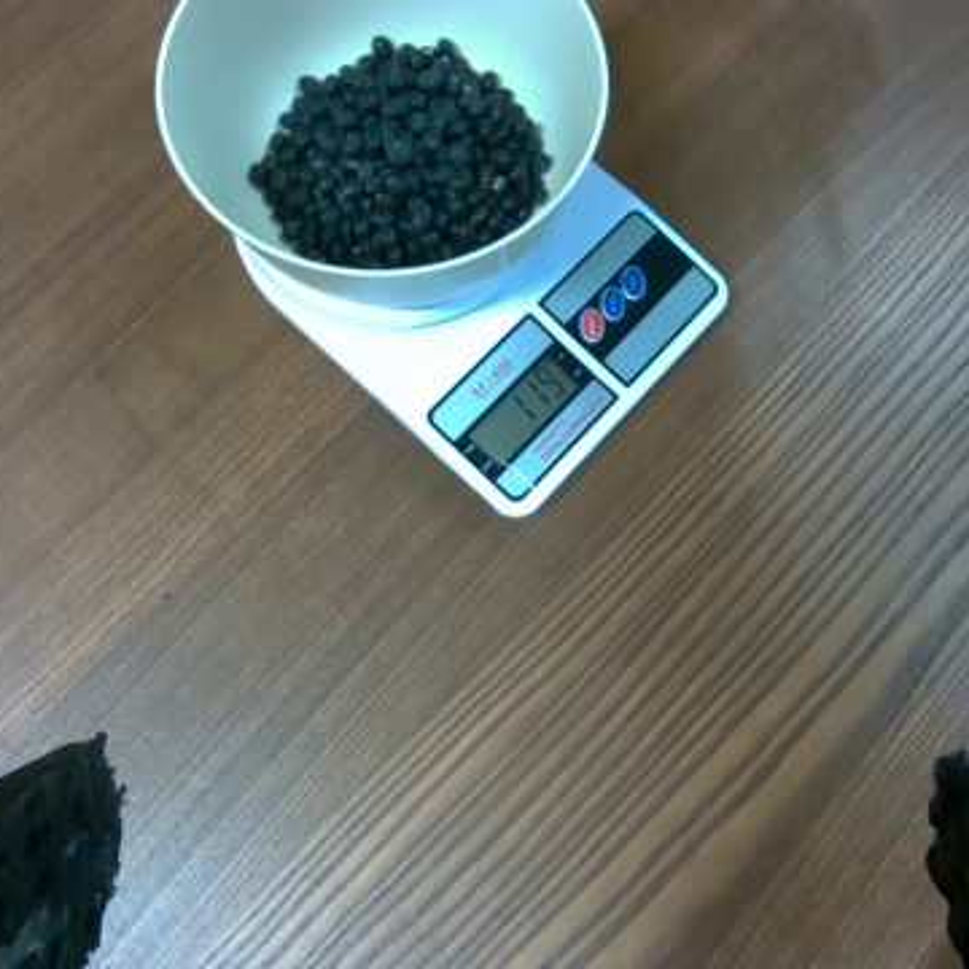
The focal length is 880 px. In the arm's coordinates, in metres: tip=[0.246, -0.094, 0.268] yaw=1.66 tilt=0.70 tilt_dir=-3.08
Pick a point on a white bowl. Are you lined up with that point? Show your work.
White bowl: pixel (246, 44)
Where the gripper would land if lowered vertically: (528, 726)
Offset right in the picture ≈ -0.118 m
Offset up in the picture ≈ 0.269 m
Picture right, in the arm's axes = (cos(yaw), sin(yaw)) = (cos(1.66), sin(1.66)) = (-0.089, 0.996)
Picture up, in the arm's axes = (-sin(yaw), cos(yaw)) = (-0.996, -0.089)
Move = offset right × picture right + offset up × picture up = -0.118 × (-0.089, 0.996) + 0.269 × (-0.996, -0.089) = (-0.257, -0.141) m
Goal = tip + move = (0.246, -0.094) + (-0.257, -0.141) = (-0.011, -0.235) m
Distance to move = √((-0.257)² + (-0.141)²) = 0.293 m
Lined up (within 0.02 m)? 0.293 ≥ 0.02, so no
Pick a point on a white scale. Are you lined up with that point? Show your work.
White scale: pixel (531, 364)
Where the gripper would land if lowered vertically: (528, 726)
Offset right in the picture ≈ 0.000 m
Offset up in the picture ≈ 0.154 m
Picture right, in the arm's axes = (cos(yaw), sin(yaw)) = (cos(1.66), sin(1.66)) = (-0.089, 0.996)
Picture up, in the arm's axes = (-sin(yaw), cos(yaw)) = (-0.996, -0.089)
Move = offset right × picture right + offset up × picture up = 0.000 × (-0.089, 0.996) + 0.154 × (-0.996, -0.089) = (-0.153, -0.014) m
Goal = tip + move = (0.246, -0.094) + (-0.153, -0.014) = (0.093, -0.108) m
Distance to move = √((-0.153)² + (-0.014)²) = 0.154 m
Lined up (within 0.02 m)? 0.154 ≥ 0.02, so no
